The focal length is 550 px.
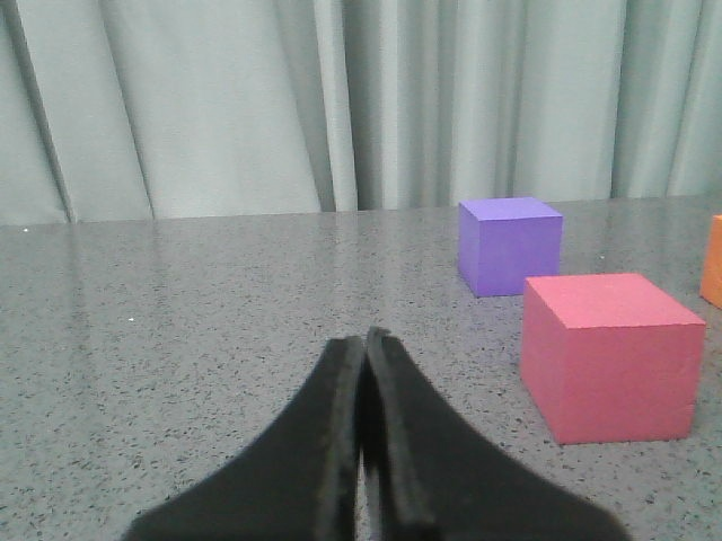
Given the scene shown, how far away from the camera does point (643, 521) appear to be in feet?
0.68

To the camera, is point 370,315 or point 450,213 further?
point 450,213

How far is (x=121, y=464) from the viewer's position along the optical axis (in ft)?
0.82

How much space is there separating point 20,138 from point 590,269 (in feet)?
1.95

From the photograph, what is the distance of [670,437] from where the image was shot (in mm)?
251

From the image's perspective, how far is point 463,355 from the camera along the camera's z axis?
0.33 meters

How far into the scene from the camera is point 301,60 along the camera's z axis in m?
0.61

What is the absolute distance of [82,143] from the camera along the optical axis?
613mm

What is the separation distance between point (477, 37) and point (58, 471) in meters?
0.55

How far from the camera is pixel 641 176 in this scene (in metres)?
0.67

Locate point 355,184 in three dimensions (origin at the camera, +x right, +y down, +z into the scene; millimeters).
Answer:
(-7, -73, 663)

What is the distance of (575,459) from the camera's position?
0.24 metres

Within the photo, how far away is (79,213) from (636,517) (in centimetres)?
62.3

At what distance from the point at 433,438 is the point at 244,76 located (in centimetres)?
58.8

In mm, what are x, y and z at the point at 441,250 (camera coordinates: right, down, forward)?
(74, 5, 511)

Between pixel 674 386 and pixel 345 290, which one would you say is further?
pixel 345 290

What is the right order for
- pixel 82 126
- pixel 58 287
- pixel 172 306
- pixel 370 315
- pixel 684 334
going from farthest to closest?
pixel 82 126
pixel 58 287
pixel 172 306
pixel 370 315
pixel 684 334

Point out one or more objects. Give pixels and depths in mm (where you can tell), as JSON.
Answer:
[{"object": "pinkish-red cube", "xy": [609, 355], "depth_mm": 237}, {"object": "purple cube", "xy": [508, 244], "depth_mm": 396}, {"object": "orange cube", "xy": [713, 263]}]
